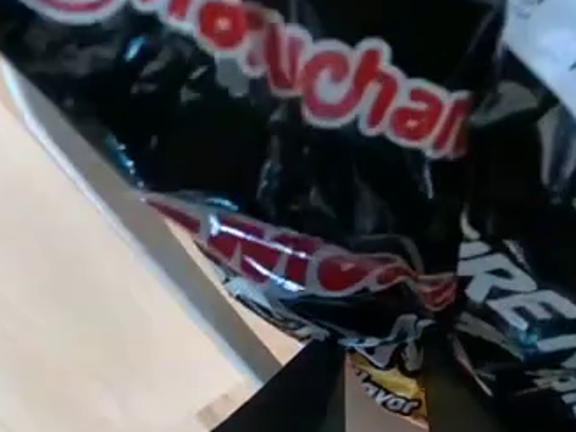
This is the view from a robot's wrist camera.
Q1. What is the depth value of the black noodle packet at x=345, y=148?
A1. 60 millimeters

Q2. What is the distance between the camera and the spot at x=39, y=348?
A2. 176 millimeters

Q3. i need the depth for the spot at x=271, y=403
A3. 73 millimeters

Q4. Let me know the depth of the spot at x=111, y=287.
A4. 172 millimeters

